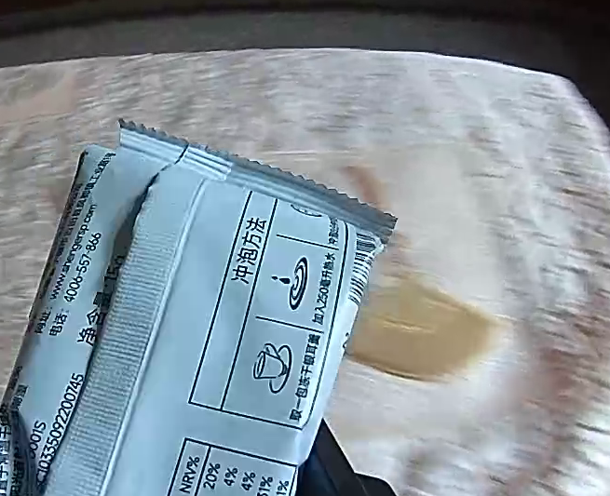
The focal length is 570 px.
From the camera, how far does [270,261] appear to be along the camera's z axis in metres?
0.106

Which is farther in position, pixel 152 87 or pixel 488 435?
pixel 152 87

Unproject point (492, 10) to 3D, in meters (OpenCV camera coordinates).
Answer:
(0.478, -0.549, 1.238)

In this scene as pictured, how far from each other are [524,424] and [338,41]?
3.521 ft

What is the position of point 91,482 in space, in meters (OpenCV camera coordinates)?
(-0.036, 0.042, 0.091)

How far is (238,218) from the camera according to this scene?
108mm

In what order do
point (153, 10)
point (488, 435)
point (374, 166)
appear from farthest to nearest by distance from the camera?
1. point (153, 10)
2. point (374, 166)
3. point (488, 435)

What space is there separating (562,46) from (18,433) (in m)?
1.415

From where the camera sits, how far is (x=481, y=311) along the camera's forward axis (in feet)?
0.713

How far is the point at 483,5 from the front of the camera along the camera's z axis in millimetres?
1227

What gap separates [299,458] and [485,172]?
197 millimetres

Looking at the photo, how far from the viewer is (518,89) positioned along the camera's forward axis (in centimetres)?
29.9

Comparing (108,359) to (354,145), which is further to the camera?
(354,145)

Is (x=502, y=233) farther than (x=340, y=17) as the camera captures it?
No

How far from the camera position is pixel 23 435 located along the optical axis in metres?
0.092

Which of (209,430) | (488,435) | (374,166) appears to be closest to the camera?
(209,430)

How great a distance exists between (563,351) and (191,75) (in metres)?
0.229

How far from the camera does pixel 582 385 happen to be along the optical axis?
192mm

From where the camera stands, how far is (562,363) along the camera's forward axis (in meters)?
0.200

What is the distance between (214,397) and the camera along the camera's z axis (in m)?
0.098

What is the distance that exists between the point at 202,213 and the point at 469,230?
162mm

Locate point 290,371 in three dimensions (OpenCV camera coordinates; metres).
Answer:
(-0.002, 0.022, 0.101)

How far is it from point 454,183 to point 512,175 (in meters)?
0.031
